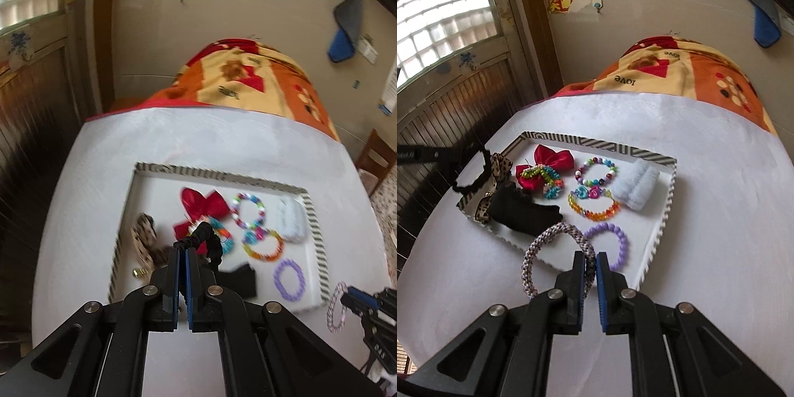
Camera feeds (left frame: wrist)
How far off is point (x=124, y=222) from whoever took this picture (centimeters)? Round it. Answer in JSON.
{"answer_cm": 24}
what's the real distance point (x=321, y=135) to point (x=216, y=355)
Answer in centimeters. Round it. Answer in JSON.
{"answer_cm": 57}
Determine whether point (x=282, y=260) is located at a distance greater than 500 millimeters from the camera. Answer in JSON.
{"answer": false}
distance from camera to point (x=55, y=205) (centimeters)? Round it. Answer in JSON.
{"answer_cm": 24}
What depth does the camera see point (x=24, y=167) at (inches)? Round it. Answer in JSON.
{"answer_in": 10}
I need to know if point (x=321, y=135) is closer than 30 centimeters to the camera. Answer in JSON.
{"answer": false}
